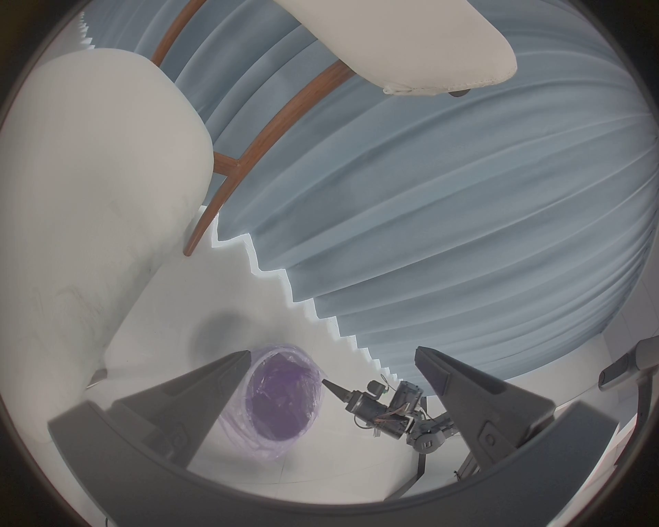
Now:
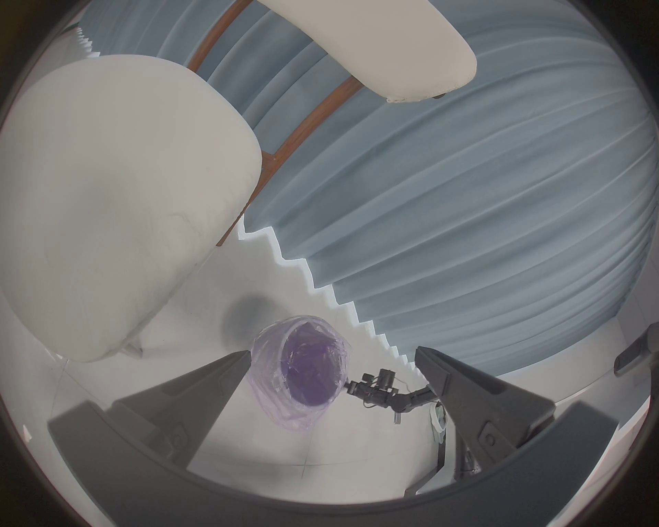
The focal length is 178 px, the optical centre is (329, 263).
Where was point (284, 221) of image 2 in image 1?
[262, 228]
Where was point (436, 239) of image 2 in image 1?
[428, 258]
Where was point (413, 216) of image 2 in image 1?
[404, 233]
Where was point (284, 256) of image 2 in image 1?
[261, 267]
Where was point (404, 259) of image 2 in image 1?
[392, 277]
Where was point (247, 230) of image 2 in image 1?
[220, 237]
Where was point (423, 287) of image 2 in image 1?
[410, 306]
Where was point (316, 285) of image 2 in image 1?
[295, 299]
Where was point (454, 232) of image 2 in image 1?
[448, 252]
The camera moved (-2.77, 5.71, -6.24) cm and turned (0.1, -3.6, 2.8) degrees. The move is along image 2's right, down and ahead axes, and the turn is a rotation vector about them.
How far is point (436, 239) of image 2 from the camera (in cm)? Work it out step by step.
Same point in image 1: (428, 258)
Lens distortion: too large to triangulate
Depth ≈ 61.4 cm
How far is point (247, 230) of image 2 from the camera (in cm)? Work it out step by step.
Same point in image 1: (220, 237)
Lens distortion: too large to triangulate
Depth ≈ 63.4 cm
